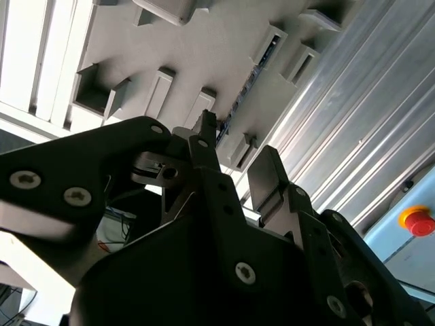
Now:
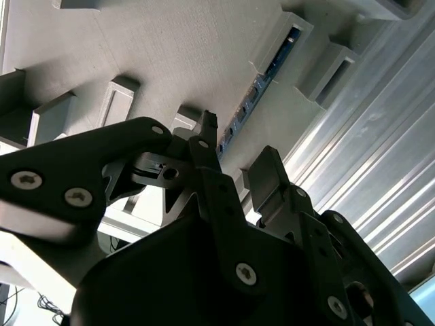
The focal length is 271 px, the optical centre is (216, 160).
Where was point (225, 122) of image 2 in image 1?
[233, 98]
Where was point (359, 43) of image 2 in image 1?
[320, 44]
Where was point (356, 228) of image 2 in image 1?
[329, 181]
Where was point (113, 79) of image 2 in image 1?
[158, 69]
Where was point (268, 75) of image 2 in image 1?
[261, 65]
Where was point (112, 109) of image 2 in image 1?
[157, 89]
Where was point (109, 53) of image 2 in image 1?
[156, 52]
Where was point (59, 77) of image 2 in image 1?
[121, 68]
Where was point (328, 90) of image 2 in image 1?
[300, 75]
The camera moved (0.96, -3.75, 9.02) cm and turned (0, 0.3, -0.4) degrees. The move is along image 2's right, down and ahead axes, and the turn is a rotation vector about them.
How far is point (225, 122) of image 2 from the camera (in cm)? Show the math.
Same point in image 1: (233, 98)
Lens distortion: small
Corrected for the turn = (233, 98) rotated by (0, -0.3, 0.4) degrees = (232, 98)
Shift in y = 98 − 122 = -24 px
Pixels from centre = 98 − 160 = -62 px
Depth = (focal length × move down − pixels from centre × move ahead) / shift = (271 × (-3.75) − (-62) × 9.02) / (-24) = (-1016.25 − (-559.24)) / (-24) = -457.01 / (-24) = 19.0 cm
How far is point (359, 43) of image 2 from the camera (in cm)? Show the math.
Same point in image 1: (320, 44)
Lens distortion: small
Corrected for the turn = (320, 44) rotated by (0, -0.3, 0.4) degrees = (319, 45)
Shift in x = 319 − 359 = -40 px
Pixels from centre = 319 − 216 = 103 px
Depth = (focal length × move right − pixels from centre × move ahead) / shift = (271 × 0.96 − 103 × 9.02) / (-40) = (260.16 − 929.06) / (-40) = -668.9 / (-40) = 16.7 cm
